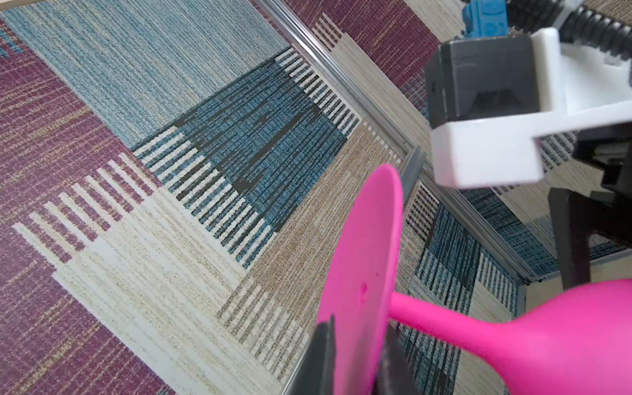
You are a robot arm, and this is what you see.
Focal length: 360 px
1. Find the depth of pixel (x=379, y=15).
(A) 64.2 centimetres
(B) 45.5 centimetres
(A)
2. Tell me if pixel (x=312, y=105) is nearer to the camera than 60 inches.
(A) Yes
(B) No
(A)
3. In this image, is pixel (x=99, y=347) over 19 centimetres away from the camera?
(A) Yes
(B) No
(A)
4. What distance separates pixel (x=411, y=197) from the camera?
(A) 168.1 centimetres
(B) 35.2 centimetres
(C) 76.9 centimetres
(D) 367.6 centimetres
(C)
